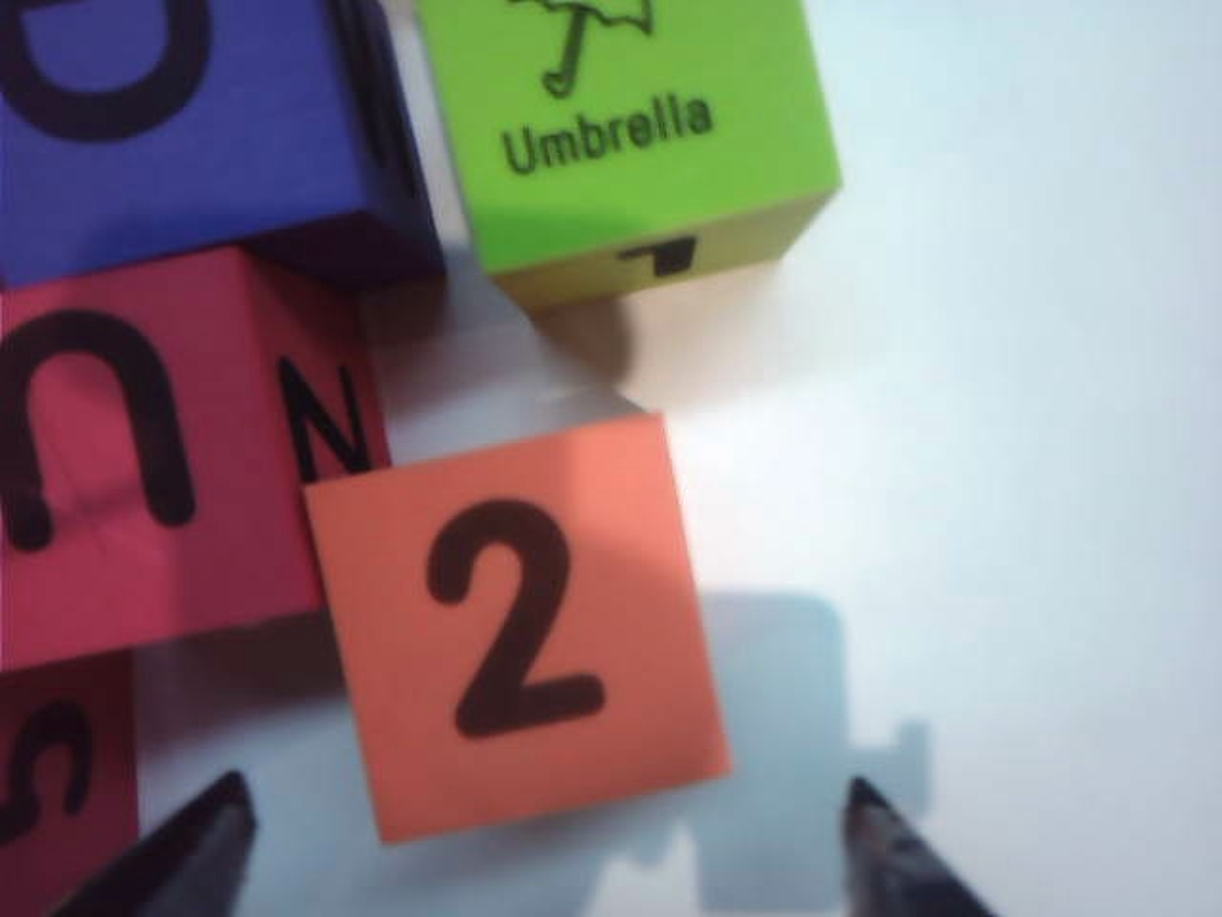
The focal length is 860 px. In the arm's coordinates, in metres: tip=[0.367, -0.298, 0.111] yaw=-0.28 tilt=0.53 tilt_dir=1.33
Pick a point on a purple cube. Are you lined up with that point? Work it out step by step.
Purple cube: pixel (182, 125)
Where the gripper would land: (562, 745)
Offset right in the image ≈ -0.051 m
Offset up in the image ≈ 0.081 m
Image right, in the arm's axes = (cos(yaw), sin(yaw)) = (cos(-0.28), sin(-0.28)) = (0.961, -0.276)
Image up, in the arm's axes = (-sin(yaw), cos(yaw)) = (0.276, 0.961)
Move = offset right × image right + offset up × image up = -0.051 × (0.961, -0.276) + 0.081 × (0.276, 0.961) = (-0.027, 0.092) m
Goal = tip + move = (0.367, -0.298) + (-0.027, 0.092) = (0.340, -0.206) m
Length of the move = √((-0.027)² + 0.092²) = 0.096 m
Lined up (within 0.02 m)? 0.096 ≥ 0.02, so no
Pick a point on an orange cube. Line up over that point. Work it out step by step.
Orange cube: pixel (518, 627)
Where the gripper would land: (562, 745)
Offset right in the image ≈ -0.006 m
Offset up in the image ≈ 0.015 m
Image right, in the arm's axes = (cos(yaw), sin(yaw)) = (cos(-0.28), sin(-0.28)) = (0.961, -0.276)
Image up, in the arm's axes = (-sin(yaw), cos(yaw)) = (0.276, 0.961)
Move = offset right × image right + offset up × image up = -0.006 × (0.961, -0.276) + 0.015 × (0.276, 0.961) = (-0.002, 0.016) m
Goal = tip + move = (0.367, -0.298) + (-0.002, 0.016) = (0.365, -0.282) m
Length of the move = √((-0.002)² + 0.016²) = 0.016 m
Lined up before moving (within 0.02 m)? 0.016 < 0.02, so yes
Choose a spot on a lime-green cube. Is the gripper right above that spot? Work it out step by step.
Lime-green cube: pixel (631, 144)
Where the gripper would land: (562, 745)
Offset right in the image ≈ 0.008 m
Offset up in the image ≈ 0.080 m
Image right, in the arm's axes = (cos(yaw), sin(yaw)) = (cos(-0.28), sin(-0.28)) = (0.961, -0.276)
Image up, in the arm's axes = (-sin(yaw), cos(yaw)) = (0.276, 0.961)
Move = offset right × image right + offset up × image up = 0.008 × (0.961, -0.276) + 0.080 × (0.276, 0.961) = (0.030, 0.075) m
Goal = tip + move = (0.367, -0.298) + (0.030, 0.075) = (0.397, -0.223) m
Length of the move = √(0.030² + 0.075²) = 0.081 m
Lined up (within 0.02 m)? 0.081 ≥ 0.02, so no
